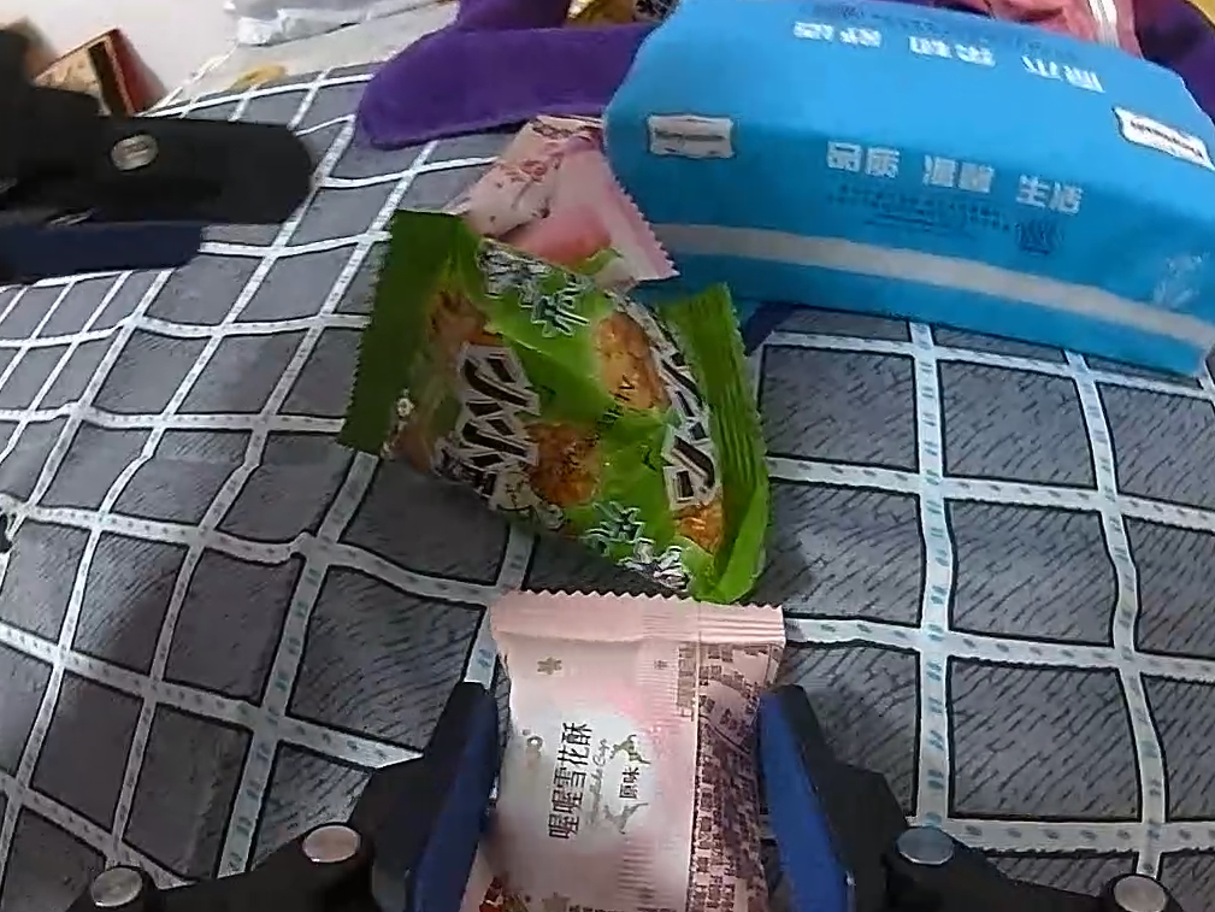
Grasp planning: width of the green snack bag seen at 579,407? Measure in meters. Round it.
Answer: Best guess: 0.05 m.
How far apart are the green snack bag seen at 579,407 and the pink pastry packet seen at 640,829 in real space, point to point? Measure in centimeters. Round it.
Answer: Approximately 7 cm.
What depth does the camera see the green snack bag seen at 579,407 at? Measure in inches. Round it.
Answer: Maybe 5 in.
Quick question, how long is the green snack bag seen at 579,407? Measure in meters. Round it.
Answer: About 0.08 m.
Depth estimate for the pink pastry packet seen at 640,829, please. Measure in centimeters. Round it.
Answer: It's about 10 cm away.
